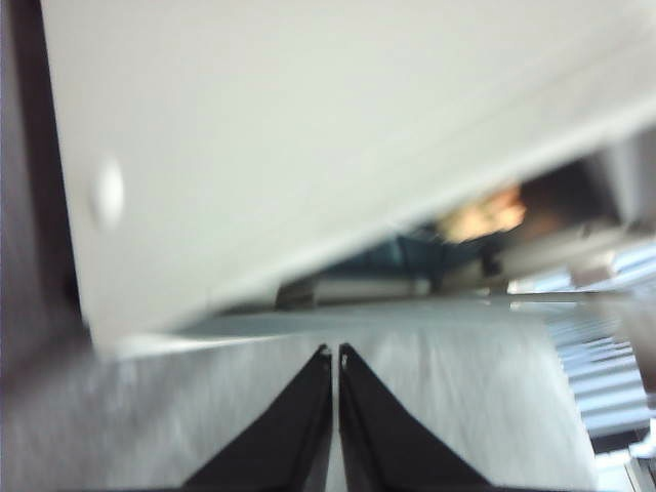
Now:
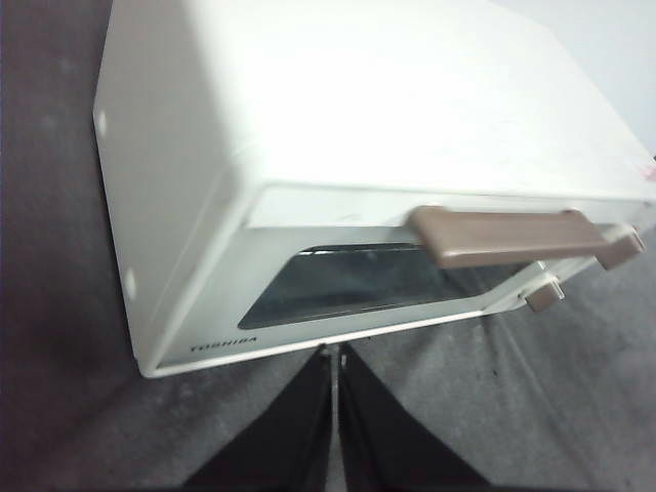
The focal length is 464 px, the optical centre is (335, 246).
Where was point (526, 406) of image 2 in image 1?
[447, 408]
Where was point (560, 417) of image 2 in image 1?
[467, 420]
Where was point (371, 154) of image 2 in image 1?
out of view
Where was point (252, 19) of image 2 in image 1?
out of view
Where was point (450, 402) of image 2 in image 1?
hidden
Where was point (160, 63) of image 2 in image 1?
out of view
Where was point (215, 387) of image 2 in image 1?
[169, 373]
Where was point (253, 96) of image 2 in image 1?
out of view
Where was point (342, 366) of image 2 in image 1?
on the gripper
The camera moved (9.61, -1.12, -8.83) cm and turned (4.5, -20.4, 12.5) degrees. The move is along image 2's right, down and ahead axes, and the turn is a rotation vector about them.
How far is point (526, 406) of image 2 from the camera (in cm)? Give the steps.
Match in image 1: (447, 408)
Lens distortion: small
Corrected for the turn = (447, 408) rotated by (-4.5, 20.4, -12.5) degrees = (702, 431)
Disparity in x = 702 - 526 = 176 px
Pixels from centre = 702 - 335 = 367 px
Depth = (focal length * move right - pixels from centre * move ahead) / disparity = (464 * 9.61 - 367 * (-8.83)) / 176 = (4459.04 - (-3240.61)) / 176 = 7699.65 / 176 = 43.7 cm
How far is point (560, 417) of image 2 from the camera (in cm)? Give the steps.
Match in image 1: (467, 420)
Lens distortion: small
Corrected for the turn = (467, 420) rotated by (-4.5, 20.4, -12.5) degrees = (736, 444)
Disparity in x = 736 - 560 = 176 px
Pixels from centre = 736 - 335 = 401 px
Depth = (focal length * move right - pixels from centre * move ahead) / disparity = (464 * 9.61 - 401 * (-8.83)) / 176 = (4459.04 - (-3540.83)) / 176 = 7999.87 / 176 = 45.5 cm
